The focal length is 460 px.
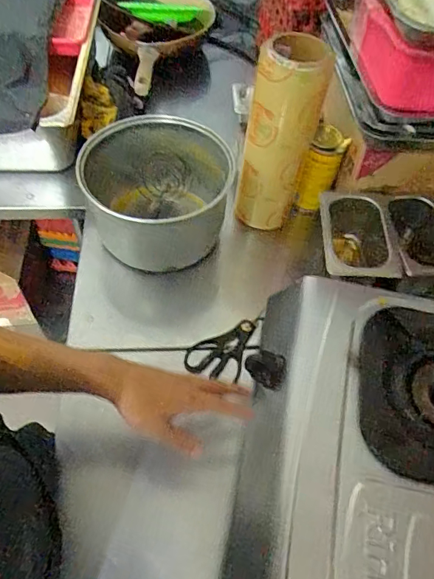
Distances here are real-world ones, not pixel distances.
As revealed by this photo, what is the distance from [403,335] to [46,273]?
128.2 cm

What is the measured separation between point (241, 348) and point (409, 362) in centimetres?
23.9

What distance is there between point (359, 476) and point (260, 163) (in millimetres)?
474

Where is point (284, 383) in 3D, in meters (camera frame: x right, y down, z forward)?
(0.086, 0.120, 0.591)

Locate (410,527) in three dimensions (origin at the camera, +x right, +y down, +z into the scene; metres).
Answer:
(0.195, 0.240, 0.470)

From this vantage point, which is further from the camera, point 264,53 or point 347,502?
point 264,53

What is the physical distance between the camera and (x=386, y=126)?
0.659m

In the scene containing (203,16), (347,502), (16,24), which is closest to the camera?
(347,502)

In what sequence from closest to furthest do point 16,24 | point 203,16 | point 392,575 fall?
point 392,575
point 16,24
point 203,16

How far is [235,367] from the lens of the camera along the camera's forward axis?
690 millimetres

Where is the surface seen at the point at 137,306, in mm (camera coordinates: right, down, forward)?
(-151, 32, 866)

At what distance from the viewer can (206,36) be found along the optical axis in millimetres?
1194

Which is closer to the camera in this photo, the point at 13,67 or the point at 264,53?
the point at 264,53

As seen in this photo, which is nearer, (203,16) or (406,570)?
(406,570)

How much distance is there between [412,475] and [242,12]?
1.193 m

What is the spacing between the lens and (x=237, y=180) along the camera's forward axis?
0.787 m

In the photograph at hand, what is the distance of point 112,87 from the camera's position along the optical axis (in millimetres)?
996

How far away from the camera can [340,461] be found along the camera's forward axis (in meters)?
0.514

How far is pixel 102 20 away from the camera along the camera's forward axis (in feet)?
3.446

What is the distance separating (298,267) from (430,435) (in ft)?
1.240

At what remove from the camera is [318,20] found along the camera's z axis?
0.878 metres

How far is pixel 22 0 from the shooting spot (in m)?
1.014

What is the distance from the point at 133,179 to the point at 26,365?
0.476 m
